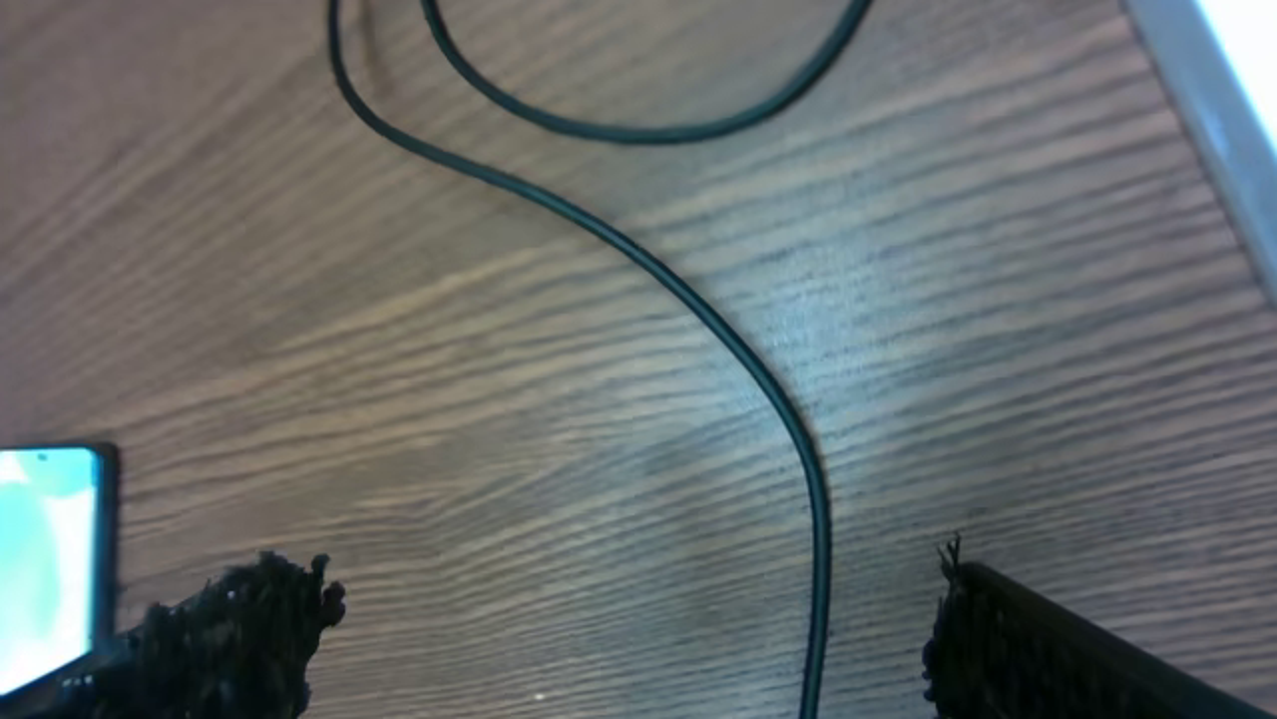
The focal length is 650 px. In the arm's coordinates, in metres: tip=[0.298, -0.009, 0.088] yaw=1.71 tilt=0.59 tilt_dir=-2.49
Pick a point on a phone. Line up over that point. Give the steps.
Phone: at (60, 478)
Spot straight below the gripper: (741, 503)
Error right in the picture ≈ -0.293 m
Error up in the picture ≈ -0.005 m (measured parallel to the ground, though from here the point appears above the landing spot)
Picture right, in the arm's axes = (cos(yaw), sin(yaw)) = (cos(1.71), sin(1.71)) = (-0.139, 0.990)
Picture up, in the arm's axes = (-sin(yaw), cos(yaw)) = (-0.990, -0.139)
Move = error right × picture right + error up × picture up = -0.293 × (-0.139, 0.990) + (-0.005) × (-0.990, -0.139) = (0.046, -0.289) m
New position = tip + move = (0.298, -0.009) + (0.046, -0.289) = (0.344, -0.298) m
Length of the move = √(0.046² + (-0.289)²) = 0.293 m
Already lined up (within 0.02 m)? 0.293 ≥ 0.02, so no
